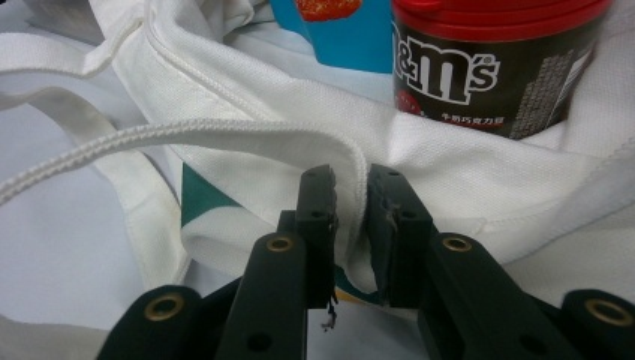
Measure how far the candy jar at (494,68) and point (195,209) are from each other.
roughly 4.1 inches
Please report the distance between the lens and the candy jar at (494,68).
roughly 3.7 inches
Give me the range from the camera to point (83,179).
roughly 7.3 inches
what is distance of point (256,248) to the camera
roughly 2.8 inches
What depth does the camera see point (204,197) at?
roughly 4.1 inches
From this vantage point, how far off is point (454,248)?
roughly 2.7 inches
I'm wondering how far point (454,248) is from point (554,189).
roughly 2.2 inches
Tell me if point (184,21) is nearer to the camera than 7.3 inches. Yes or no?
yes
